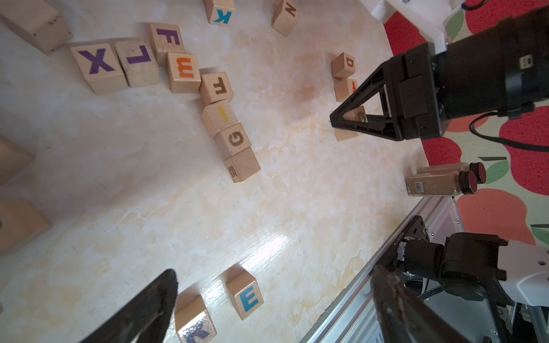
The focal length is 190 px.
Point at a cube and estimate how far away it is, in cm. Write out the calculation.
Location: (134, 51)
Edge pixels: (123, 67), (153, 56)
Apparent size = √((153 - 123)² + (67 - 56)²) = 32 px
Real size ≈ 3.0 cm
Distance = focal length × real size / apparent size = 190 × 3.0 / 32 = 17.8 cm
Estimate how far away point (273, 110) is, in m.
0.29
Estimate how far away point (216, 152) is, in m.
0.24
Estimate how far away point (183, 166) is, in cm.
22.2
